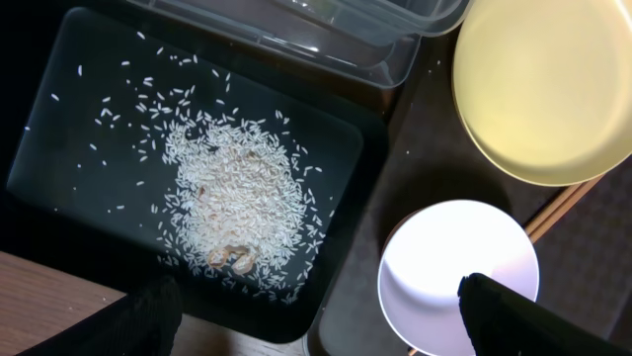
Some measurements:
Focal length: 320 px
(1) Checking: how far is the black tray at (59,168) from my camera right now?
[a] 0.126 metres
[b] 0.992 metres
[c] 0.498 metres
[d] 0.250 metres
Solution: [d] 0.250 metres
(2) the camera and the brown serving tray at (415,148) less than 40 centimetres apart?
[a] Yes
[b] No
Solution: [a] Yes
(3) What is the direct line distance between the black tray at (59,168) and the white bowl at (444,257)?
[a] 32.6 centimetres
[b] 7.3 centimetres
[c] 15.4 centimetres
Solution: [a] 32.6 centimetres
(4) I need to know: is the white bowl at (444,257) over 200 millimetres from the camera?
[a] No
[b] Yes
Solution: [b] Yes
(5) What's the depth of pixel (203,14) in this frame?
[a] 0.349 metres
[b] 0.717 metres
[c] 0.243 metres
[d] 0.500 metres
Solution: [c] 0.243 metres
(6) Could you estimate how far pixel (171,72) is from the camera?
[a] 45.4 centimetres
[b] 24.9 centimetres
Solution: [b] 24.9 centimetres
